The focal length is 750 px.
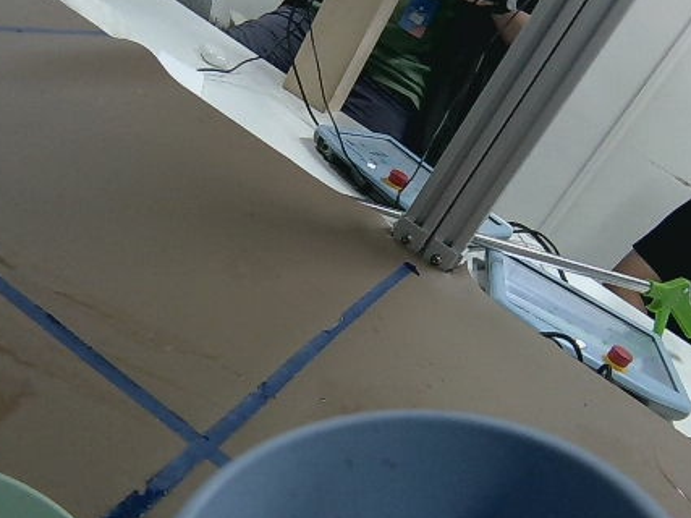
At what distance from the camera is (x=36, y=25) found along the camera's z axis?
2.284 ft

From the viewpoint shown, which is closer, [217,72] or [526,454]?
[526,454]

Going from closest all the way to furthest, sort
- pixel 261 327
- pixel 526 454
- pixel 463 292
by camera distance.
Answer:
pixel 526 454 < pixel 261 327 < pixel 463 292

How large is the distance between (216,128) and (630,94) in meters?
2.00

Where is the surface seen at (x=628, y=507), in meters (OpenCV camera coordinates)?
(0.071, 0.063, 0.187)

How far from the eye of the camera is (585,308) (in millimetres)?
1072

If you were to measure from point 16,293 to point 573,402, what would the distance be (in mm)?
427

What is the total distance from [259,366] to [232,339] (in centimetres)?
2.4

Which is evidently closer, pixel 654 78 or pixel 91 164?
pixel 91 164

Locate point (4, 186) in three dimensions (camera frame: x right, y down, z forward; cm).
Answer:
(-20.4, -4.3, 44.7)

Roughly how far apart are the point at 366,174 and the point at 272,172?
16.02 inches

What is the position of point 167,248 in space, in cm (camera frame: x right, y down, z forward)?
(-11.5, -0.7, 48.3)

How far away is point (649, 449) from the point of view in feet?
1.96

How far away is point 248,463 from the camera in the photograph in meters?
0.19

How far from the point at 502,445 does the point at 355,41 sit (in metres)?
1.19

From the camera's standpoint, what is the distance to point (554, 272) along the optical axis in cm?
118.8

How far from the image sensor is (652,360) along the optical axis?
102.7cm

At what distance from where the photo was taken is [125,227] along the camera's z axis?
47.9 cm

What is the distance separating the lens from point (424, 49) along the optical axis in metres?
1.59

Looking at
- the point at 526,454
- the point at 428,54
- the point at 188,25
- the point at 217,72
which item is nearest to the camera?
the point at 526,454

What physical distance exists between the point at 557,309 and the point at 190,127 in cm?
56.7

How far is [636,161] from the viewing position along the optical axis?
242.3 centimetres
